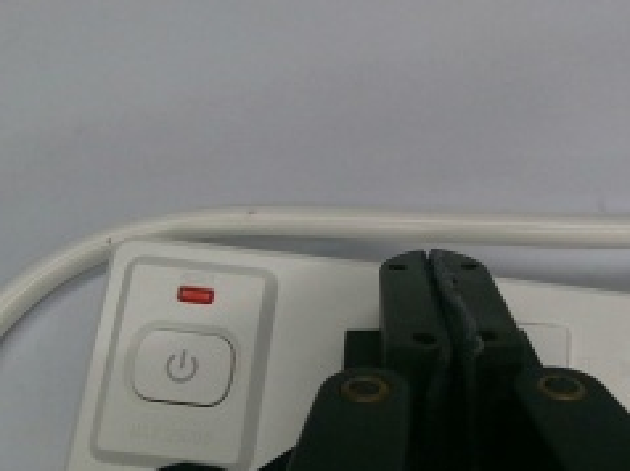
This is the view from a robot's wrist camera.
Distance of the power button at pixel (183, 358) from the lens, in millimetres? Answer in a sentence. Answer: The depth of the power button at pixel (183, 358) is 106 mm.
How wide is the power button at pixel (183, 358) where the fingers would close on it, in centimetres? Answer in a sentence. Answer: The power button at pixel (183, 358) is roughly 1.8 cm across.
